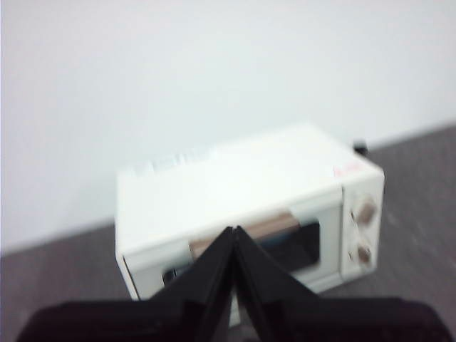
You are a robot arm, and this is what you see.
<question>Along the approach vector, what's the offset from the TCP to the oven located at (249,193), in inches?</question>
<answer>11.6</answer>
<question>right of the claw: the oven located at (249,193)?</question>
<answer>yes</answer>
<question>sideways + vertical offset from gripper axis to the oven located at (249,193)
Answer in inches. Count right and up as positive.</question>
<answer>(0.8, -4.3)</answer>
